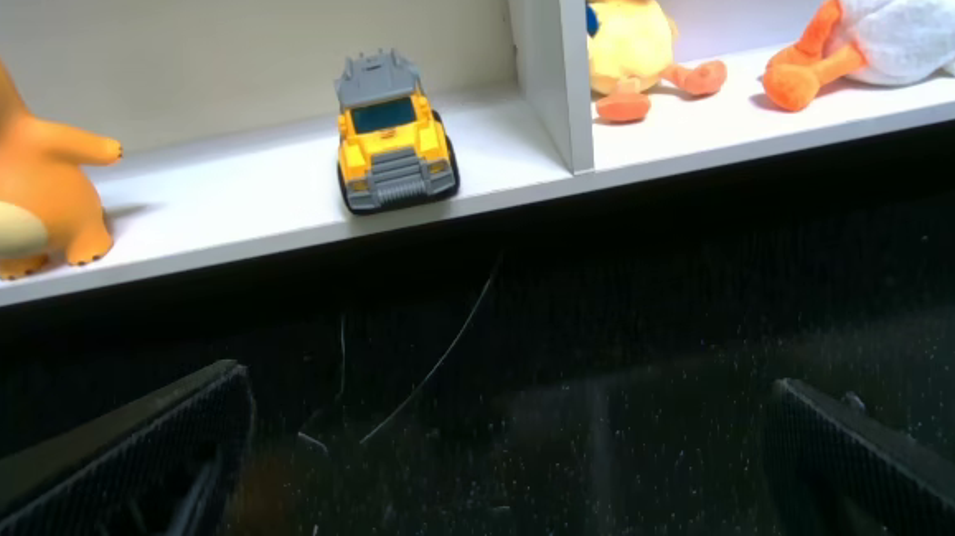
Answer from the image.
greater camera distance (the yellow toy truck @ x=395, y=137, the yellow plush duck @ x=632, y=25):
The yellow plush duck.
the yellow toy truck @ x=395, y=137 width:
53 mm.
